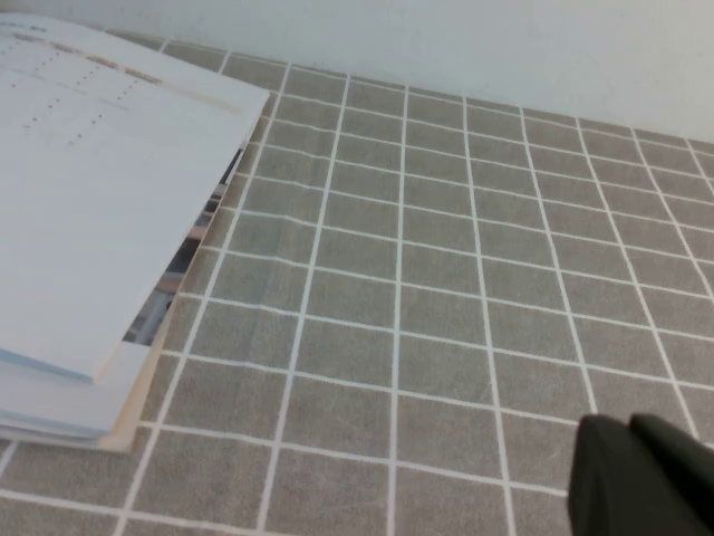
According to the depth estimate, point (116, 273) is 32 centimeters from the camera.
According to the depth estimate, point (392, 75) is 57 centimeters from the camera.
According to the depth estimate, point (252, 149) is 45 centimeters from the camera.
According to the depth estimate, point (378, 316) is 35 centimeters from the camera.
